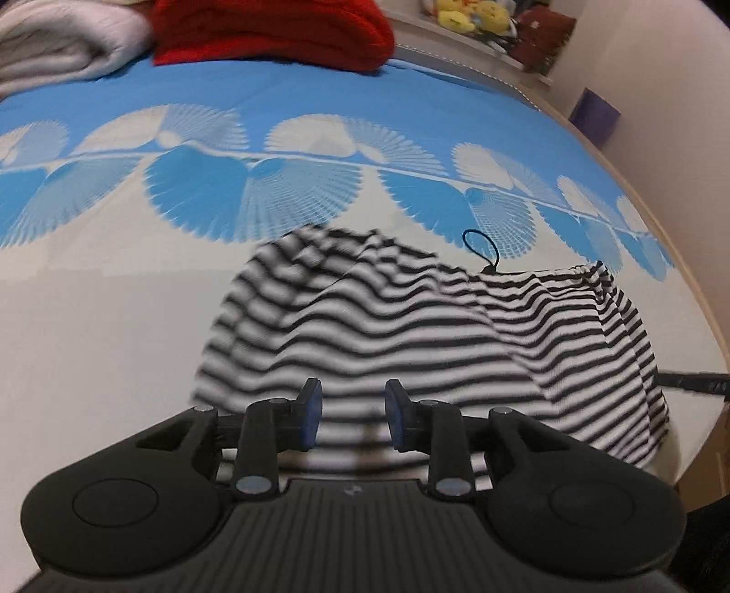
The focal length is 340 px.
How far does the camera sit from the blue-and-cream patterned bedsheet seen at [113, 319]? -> around 21.5 cm
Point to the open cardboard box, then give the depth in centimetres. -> no open cardboard box in view
